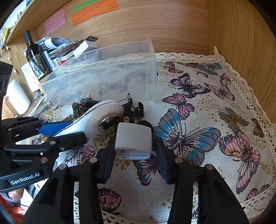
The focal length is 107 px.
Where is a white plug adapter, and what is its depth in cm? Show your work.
Pixel: (133, 141)
Edge pixels: (115, 139), (151, 144)
Apparent span = sqrt((151 - 115)^2 + (144 - 139)^2) = 36 px
Real span: about 3.4 cm
Depth = focal length * real span / apparent span = 107 * 3.4 / 36 = 10.1 cm
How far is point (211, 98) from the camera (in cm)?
15.5
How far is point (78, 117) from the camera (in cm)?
16.5
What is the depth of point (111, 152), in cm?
8.6
